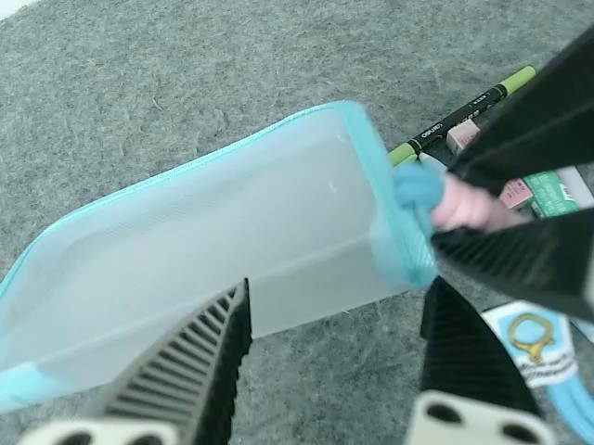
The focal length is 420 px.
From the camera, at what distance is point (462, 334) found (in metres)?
0.102

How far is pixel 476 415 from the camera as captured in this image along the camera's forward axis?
2.95 inches

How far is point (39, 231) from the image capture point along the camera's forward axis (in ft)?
0.864

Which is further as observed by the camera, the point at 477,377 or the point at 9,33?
the point at 9,33

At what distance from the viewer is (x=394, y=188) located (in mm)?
154

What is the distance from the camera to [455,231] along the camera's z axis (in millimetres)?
141

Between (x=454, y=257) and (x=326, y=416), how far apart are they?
112 millimetres

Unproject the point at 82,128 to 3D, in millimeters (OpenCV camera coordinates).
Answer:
(-149, -66, 294)

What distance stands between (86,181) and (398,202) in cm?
21.2

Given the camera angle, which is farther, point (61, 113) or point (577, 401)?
point (61, 113)

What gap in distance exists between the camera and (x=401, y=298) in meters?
0.220

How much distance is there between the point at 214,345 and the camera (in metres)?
0.098

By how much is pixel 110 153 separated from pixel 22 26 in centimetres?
17.2

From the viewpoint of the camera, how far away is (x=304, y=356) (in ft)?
0.697

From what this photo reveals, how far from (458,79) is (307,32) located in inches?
4.42

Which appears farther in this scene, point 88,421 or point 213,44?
point 213,44

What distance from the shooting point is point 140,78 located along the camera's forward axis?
12.09 inches

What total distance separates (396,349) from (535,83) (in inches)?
5.55

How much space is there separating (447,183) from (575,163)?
0.037 m

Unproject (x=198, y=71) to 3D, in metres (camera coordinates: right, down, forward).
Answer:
(-0.071, -0.110, 0.304)

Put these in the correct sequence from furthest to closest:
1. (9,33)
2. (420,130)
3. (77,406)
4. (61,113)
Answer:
1. (9,33)
2. (61,113)
3. (420,130)
4. (77,406)

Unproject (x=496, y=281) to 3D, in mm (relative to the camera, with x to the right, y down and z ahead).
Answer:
(52, 15, 109)

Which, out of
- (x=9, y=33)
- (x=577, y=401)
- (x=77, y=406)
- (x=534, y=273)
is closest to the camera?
(x=534, y=273)
